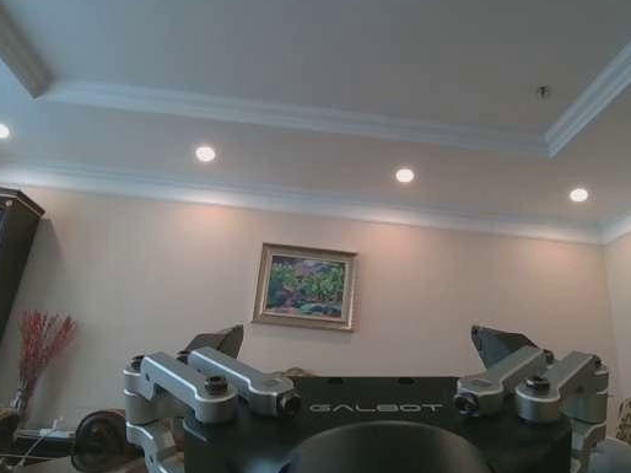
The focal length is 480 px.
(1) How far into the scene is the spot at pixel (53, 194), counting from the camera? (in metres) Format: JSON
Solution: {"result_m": 4.07}
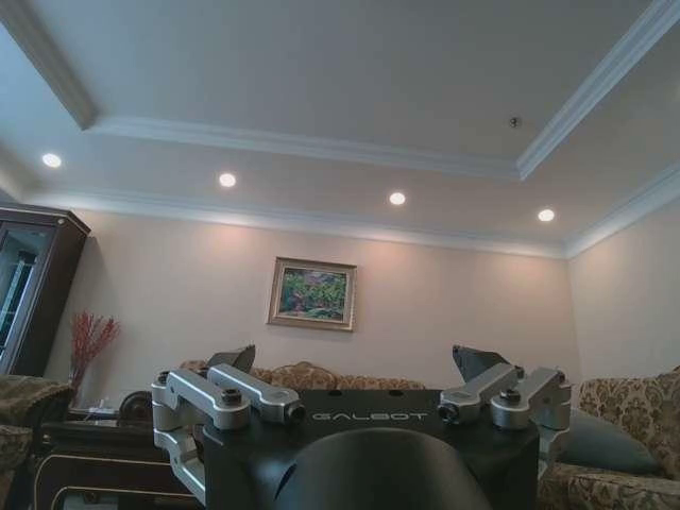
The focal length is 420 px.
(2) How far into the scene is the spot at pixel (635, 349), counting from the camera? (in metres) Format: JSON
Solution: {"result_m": 3.33}
